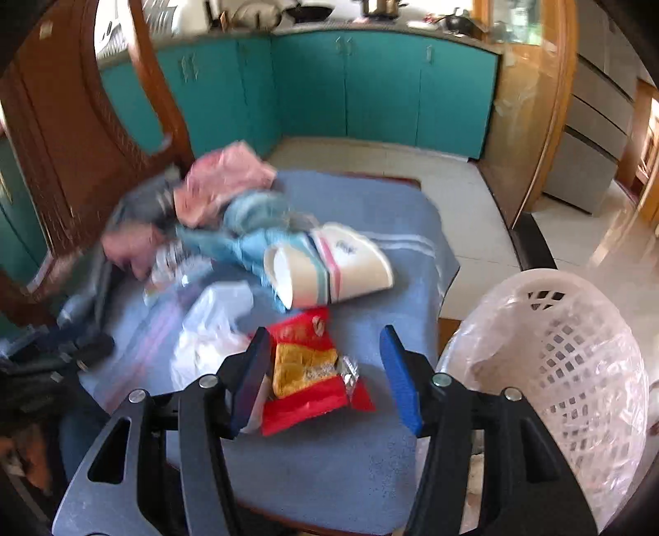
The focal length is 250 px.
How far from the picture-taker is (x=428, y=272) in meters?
0.225

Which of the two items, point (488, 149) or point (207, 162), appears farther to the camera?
point (488, 149)

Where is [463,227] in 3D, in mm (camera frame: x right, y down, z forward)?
(571, -169, 935)

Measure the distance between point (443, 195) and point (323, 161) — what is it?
66.7 cm

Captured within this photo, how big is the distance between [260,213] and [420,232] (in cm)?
17.2

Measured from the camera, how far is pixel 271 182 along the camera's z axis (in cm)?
33.5

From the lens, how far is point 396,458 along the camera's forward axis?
127mm

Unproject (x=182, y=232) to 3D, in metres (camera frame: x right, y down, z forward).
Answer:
(-0.143, -0.035, 0.222)

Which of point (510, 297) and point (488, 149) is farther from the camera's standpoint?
point (488, 149)

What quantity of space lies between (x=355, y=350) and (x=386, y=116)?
145.4 centimetres

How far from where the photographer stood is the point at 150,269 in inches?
9.92

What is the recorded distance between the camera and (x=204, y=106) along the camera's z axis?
74.9cm

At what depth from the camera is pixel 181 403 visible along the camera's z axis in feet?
0.197

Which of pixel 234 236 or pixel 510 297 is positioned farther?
pixel 234 236

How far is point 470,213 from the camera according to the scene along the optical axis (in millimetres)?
991

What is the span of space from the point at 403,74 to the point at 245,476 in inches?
61.38

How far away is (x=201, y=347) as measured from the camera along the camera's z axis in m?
0.155

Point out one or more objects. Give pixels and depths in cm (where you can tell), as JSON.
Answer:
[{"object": "cup", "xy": [330, 268], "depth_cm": 18.6}, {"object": "red wrapper", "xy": [305, 371], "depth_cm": 14.2}, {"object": "basket", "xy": [577, 371]}]
